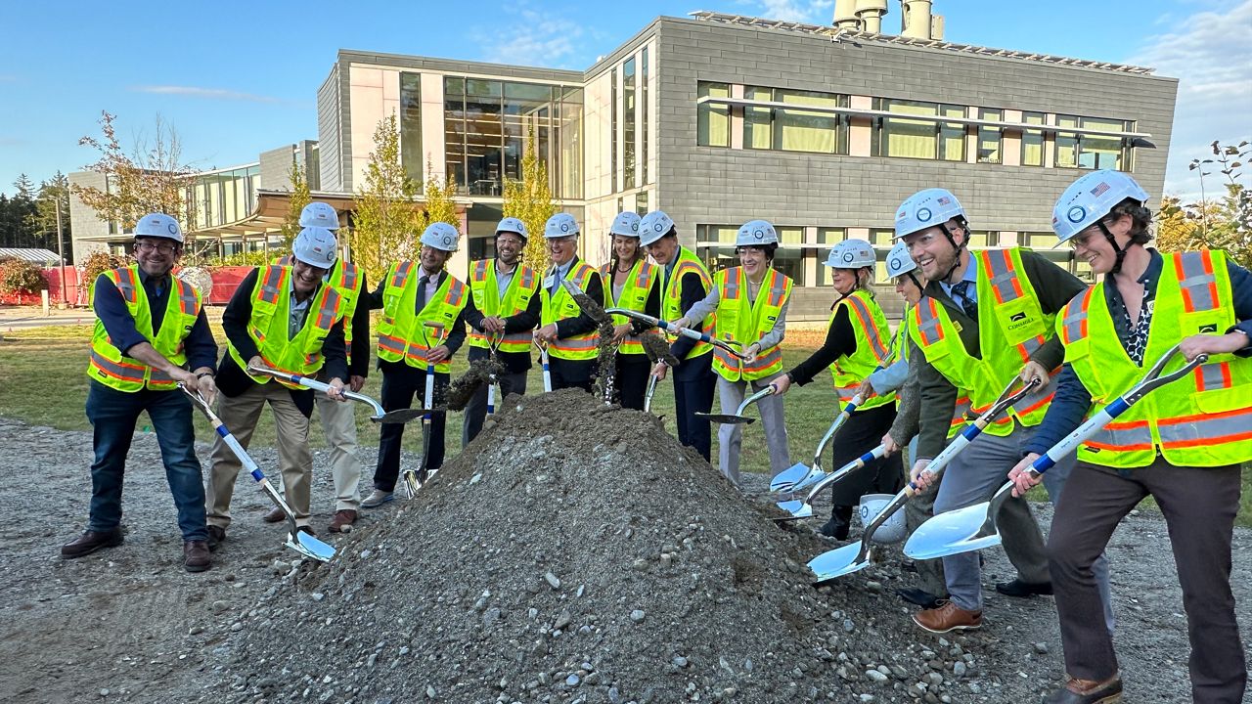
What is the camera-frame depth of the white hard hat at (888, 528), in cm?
395.3
